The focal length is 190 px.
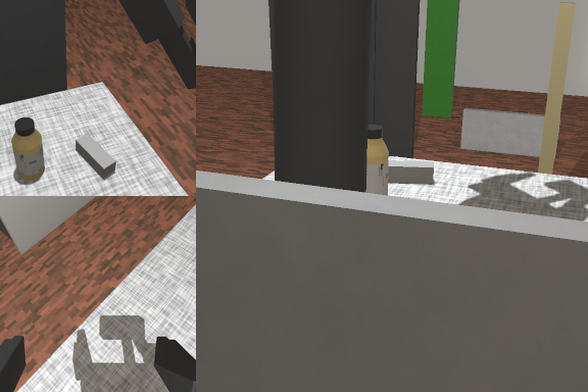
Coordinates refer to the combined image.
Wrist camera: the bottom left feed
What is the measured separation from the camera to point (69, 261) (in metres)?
1.294

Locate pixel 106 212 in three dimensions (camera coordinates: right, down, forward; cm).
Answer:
(6.2, -66.0, 150.1)

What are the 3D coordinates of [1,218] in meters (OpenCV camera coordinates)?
(-0.554, -0.432, 0.999)

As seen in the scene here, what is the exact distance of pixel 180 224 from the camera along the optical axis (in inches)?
22.71

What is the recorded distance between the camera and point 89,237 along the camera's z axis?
1390 millimetres

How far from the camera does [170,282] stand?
49.4 cm

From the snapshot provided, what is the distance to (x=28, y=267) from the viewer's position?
1.262 meters

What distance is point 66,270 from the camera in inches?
49.73

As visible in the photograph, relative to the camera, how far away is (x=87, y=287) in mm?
1214

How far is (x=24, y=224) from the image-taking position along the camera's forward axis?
1.142 metres

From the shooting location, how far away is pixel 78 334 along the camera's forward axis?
42.8 centimetres

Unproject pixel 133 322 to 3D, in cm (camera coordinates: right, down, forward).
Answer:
(8.0, 6.5, 44.7)

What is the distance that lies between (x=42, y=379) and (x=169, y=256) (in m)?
0.445
